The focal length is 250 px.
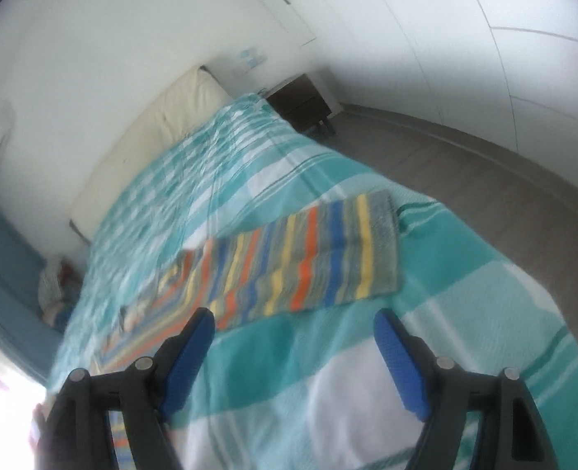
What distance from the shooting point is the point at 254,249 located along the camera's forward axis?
28.6cm

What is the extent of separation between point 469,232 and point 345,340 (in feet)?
0.430

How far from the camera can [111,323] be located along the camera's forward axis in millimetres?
525

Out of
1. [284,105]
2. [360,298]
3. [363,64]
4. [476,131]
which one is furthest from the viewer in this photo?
[284,105]

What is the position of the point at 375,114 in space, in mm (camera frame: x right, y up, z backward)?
(528, 748, -1371)

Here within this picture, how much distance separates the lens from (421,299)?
0.146 m

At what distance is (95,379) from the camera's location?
0.185 ft

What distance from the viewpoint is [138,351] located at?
321 mm

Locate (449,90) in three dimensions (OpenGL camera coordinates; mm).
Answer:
(574, 529, -666)

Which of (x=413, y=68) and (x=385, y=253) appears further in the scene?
(x=413, y=68)

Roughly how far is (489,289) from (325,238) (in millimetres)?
148

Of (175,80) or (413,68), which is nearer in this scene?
(413,68)

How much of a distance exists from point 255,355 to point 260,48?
1.921 m

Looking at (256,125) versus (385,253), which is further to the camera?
(256,125)

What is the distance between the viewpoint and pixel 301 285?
21.5 cm

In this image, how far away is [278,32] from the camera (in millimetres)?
1407

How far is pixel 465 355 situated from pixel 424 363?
70 mm

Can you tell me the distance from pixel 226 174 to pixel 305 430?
533mm

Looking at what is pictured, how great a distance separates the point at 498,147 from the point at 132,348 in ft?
3.832

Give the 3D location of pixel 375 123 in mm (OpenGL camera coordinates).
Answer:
(514, 673, -1359)

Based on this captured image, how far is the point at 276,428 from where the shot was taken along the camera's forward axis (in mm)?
143

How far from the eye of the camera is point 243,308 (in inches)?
9.39

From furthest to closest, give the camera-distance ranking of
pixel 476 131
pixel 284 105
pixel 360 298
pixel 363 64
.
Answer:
pixel 284 105, pixel 363 64, pixel 476 131, pixel 360 298
